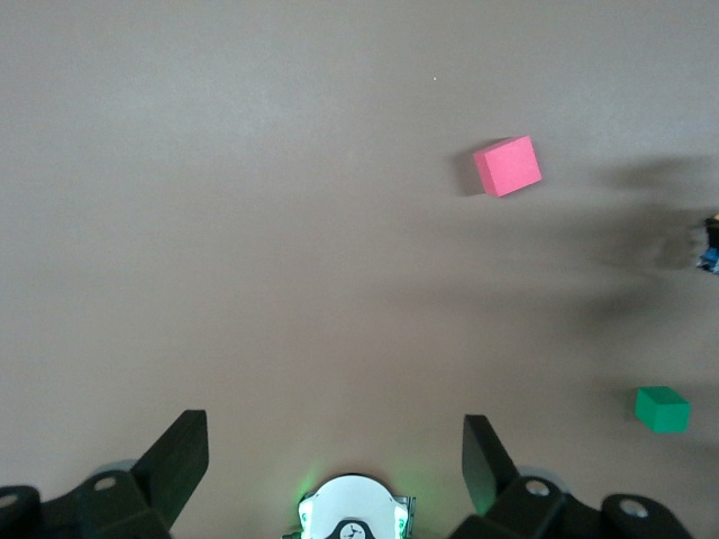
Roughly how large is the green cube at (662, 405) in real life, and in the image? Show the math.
Real size: about 6.9 cm
Opposite edges: (662, 386), (662, 431)
Size in the image = 431 - 386 = 45 px
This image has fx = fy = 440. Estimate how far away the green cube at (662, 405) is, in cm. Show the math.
Depth = focal length * real size / size in the image = 440 * 6.9 / 45 = 67.5 cm
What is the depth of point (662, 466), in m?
0.731
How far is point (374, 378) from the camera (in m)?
0.696
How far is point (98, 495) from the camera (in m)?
0.099
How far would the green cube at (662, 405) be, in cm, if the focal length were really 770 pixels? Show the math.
Depth = focal length * real size / size in the image = 770 * 6.9 / 45 = 118.1 cm
